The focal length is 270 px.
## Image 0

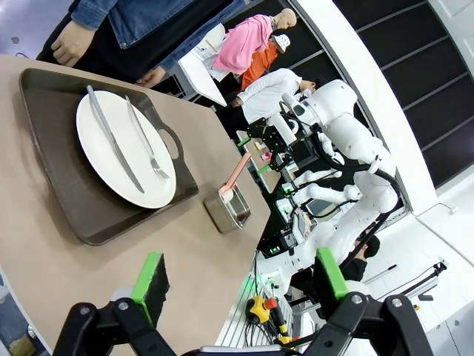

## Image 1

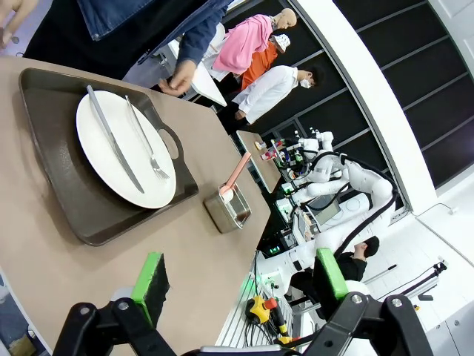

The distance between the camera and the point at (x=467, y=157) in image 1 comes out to 3841 mm.
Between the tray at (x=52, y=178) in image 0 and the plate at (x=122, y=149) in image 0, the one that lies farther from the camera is the plate.
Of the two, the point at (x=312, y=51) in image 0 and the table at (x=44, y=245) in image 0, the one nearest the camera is the table at (x=44, y=245) in image 0.
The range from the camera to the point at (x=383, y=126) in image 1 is 4289 mm.
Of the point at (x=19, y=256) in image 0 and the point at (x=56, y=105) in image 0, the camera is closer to the point at (x=19, y=256) in image 0.
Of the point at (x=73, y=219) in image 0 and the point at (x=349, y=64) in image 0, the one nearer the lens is the point at (x=73, y=219) in image 0.
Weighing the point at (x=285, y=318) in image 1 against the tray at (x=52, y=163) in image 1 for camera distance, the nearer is the tray at (x=52, y=163) in image 1.
